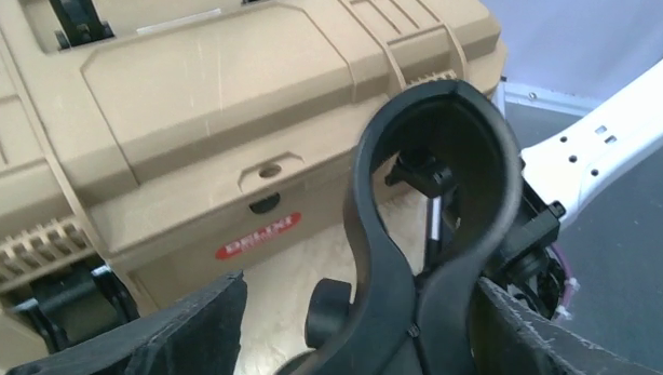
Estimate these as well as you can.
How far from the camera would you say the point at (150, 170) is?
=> 26.6 cm.
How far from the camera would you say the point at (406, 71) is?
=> 32.1 cm.
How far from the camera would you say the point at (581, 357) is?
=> 7.8 cm.
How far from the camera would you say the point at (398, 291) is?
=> 10.5 cm.
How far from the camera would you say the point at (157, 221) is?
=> 26.6 cm.
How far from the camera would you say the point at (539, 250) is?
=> 33.1 cm.
